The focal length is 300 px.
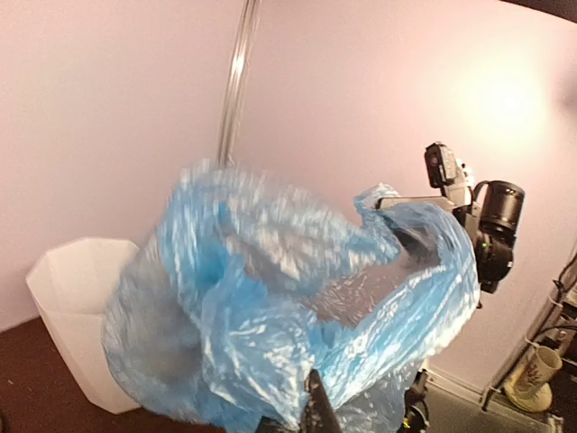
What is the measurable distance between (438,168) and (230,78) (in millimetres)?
763

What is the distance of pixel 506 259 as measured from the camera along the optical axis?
29.7cm

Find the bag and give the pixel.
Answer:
(271, 308)

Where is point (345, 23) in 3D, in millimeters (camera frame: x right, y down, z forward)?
(124, -504, 639)

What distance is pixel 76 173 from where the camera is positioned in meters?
0.586

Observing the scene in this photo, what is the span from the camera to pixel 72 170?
57.4cm

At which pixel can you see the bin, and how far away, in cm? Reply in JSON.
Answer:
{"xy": [77, 316], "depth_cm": 31.4}

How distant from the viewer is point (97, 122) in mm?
586

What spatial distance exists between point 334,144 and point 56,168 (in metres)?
0.683

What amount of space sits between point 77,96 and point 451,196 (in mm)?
739

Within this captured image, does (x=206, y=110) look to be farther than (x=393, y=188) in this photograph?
Yes

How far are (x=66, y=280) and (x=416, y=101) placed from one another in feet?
2.602

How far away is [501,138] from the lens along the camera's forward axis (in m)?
0.522

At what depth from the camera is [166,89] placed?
0.705 m

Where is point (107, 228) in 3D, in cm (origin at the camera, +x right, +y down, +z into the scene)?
(-50.7, 0.9, 71.1)

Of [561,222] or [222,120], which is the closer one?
[561,222]

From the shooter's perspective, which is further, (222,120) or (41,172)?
(222,120)

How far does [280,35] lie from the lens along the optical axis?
745mm

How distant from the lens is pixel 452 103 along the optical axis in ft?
1.848
